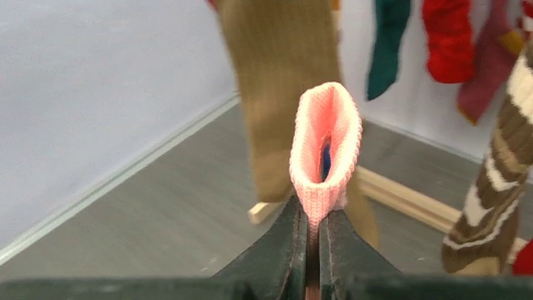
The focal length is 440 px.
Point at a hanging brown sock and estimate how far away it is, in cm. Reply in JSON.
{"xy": [277, 39], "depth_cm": 25.2}
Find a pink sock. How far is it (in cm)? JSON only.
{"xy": [324, 144], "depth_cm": 14.7}
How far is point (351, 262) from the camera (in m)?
0.09
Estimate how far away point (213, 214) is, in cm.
64.1
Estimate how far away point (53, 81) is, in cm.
65.2
